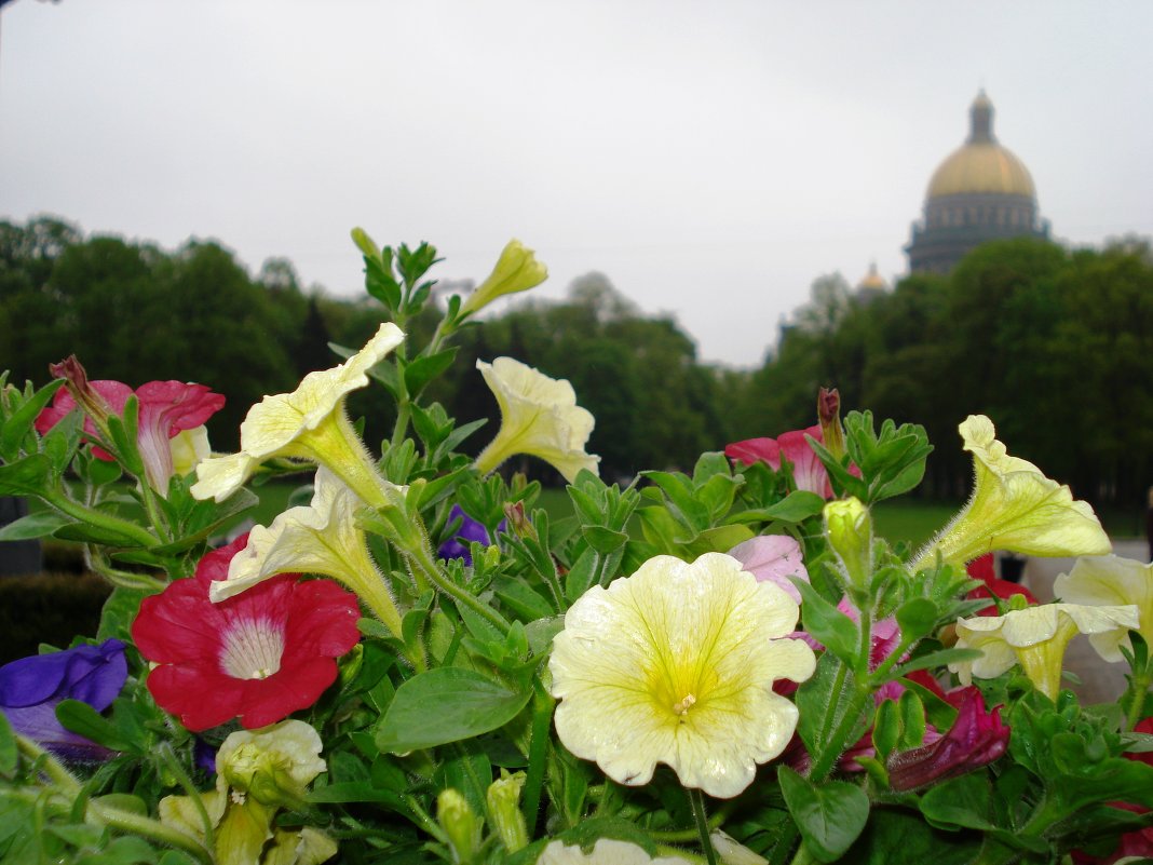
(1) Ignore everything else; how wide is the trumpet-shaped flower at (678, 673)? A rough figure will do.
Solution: Around 8 centimeters
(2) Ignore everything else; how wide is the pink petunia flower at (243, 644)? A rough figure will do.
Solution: Around 7 centimeters
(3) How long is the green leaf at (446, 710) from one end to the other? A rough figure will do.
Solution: Around 5 centimeters
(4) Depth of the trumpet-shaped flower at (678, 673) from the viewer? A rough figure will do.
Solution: Around 45 centimeters
